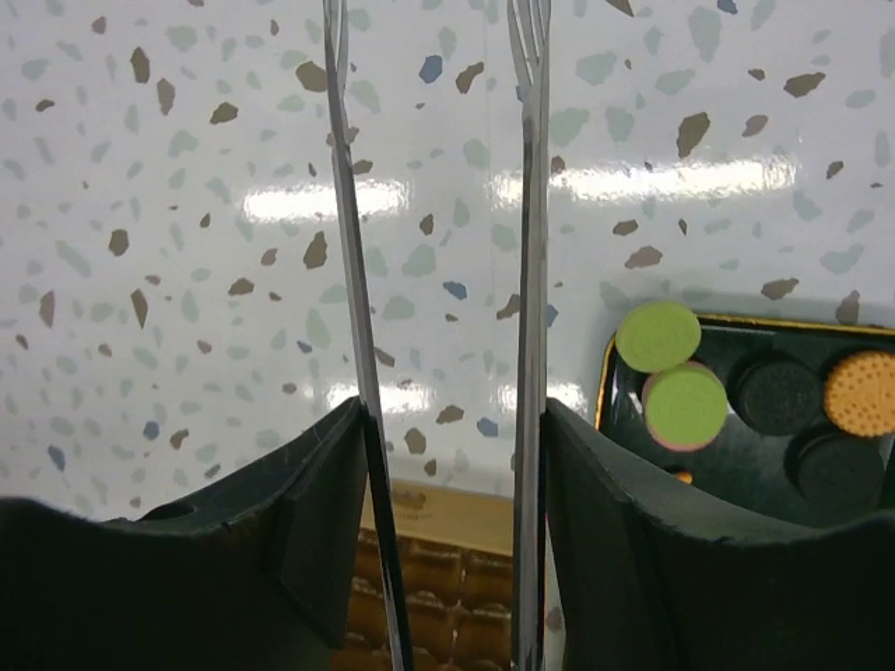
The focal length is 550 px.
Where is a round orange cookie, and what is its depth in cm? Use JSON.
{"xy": [859, 397], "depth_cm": 30.1}
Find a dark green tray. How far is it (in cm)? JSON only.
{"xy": [741, 469], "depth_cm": 33.5}
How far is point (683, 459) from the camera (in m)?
0.338
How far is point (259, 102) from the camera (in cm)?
32.9
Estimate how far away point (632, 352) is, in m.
0.303
